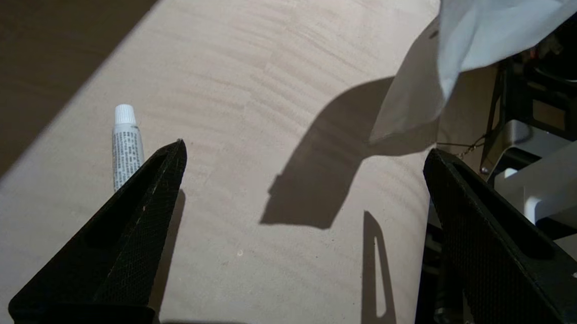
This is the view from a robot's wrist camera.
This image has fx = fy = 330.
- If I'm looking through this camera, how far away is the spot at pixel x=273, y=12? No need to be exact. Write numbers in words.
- two hundred thirty-three millimetres
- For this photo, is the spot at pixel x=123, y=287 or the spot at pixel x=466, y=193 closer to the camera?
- the spot at pixel x=123, y=287
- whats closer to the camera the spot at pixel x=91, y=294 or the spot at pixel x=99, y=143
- the spot at pixel x=91, y=294
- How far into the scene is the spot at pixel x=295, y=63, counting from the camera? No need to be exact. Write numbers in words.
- two hundred fifteen millimetres
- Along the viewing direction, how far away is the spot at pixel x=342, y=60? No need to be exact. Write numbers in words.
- two hundred twenty-seven millimetres
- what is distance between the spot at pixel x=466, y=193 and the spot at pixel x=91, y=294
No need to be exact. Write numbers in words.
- ninety-four millimetres
